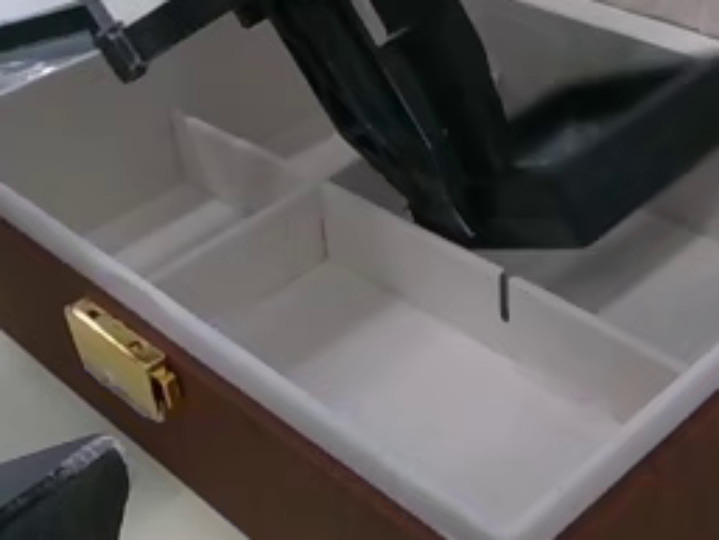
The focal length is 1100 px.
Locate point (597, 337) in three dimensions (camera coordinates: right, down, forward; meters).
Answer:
(0.057, 0.017, 0.260)

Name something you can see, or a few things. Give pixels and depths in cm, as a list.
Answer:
- display case (435, 348): 28.8 cm

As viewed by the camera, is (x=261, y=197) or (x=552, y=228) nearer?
(x=552, y=228)

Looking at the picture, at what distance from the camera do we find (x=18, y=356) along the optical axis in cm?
31.7

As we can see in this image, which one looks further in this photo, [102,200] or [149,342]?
[102,200]

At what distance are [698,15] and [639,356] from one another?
0.427 ft

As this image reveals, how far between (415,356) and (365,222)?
0.046 m

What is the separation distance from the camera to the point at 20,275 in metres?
0.292

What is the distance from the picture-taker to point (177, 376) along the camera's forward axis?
23.3 centimetres

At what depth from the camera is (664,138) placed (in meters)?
0.274

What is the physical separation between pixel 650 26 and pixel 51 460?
28.1 cm

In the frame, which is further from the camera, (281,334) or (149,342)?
(281,334)

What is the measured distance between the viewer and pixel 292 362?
289mm

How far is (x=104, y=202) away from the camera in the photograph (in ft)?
1.110

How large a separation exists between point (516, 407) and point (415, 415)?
0.025 meters

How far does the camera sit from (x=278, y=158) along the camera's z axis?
13.17 inches

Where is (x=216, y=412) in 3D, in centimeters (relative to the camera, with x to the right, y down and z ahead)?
(-3.0, 3.0, 22.8)

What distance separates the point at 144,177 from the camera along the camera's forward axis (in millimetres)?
345
